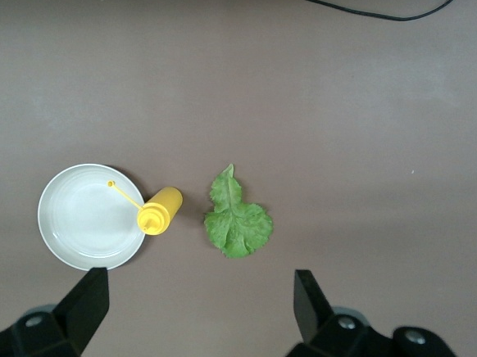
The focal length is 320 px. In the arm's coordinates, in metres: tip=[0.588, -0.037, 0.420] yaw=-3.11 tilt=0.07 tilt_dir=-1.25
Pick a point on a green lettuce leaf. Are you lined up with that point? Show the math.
Green lettuce leaf: pixel (238, 225)
Going straight down, the gripper lands at: (221, 183)
Error right in the picture ≈ 0.030 m
Error up in the picture ≈ -0.077 m
Picture right, in the arm's axes = (cos(yaw), sin(yaw)) = (cos(-3.11), sin(-3.11)) = (-1.000, -0.032)
Picture up, in the arm's axes = (-sin(yaw), cos(yaw)) = (0.032, -1.000)
Move = error right · picture right + error up · picture up = 0.030 · (-1.000, -0.032) + (-0.077) · (0.032, -1.000) = (-0.032, 0.076) m
New position = tip + move = (0.588, -0.037) + (-0.032, 0.076) = (0.556, 0.039) m
Length of the move = √((-0.032)² + 0.076²) = 0.082 m
Lined up (within 0.02 m)? 0.082 ≥ 0.02, so no
